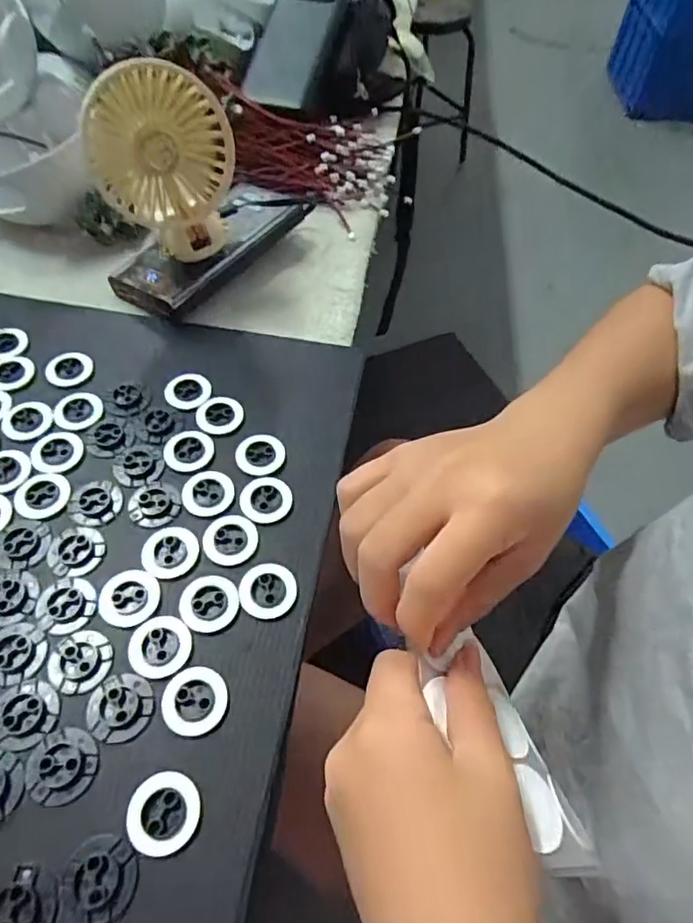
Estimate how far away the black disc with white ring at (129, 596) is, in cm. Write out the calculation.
Opposite edges: (98, 599), (160, 599)
Actual size: about 3.0 cm
Apparent size = 160 - 98 = 62 px
Focal length: about 560 px
Distance = focal length * actual size / apparent size = 560 * 3.0 / 62 = 27.1 cm
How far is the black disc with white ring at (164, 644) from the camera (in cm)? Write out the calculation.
Opposite edges: (127, 647), (192, 647)
Actual size: about 3.0 cm
Apparent size = 192 - 127 = 65 px
Distance = focal length * actual size / apparent size = 560 * 3.0 / 65 = 25.8 cm
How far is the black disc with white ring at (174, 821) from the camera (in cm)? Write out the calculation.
Opposite edges: (163, 771), (163, 858)
Actual size: about 3.4 cm
Apparent size = 858 - 771 = 87 px
Distance = focal length * actual size / apparent size = 560 * 3.4 / 87 = 21.9 cm
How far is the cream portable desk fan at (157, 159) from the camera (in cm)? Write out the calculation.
Opposite edges: (170, 62), (170, 255)
Actual size: about 12.5 cm
Apparent size = 255 - 62 = 193 px
Distance = focal length * actual size / apparent size = 560 * 12.5 / 193 = 36.3 cm
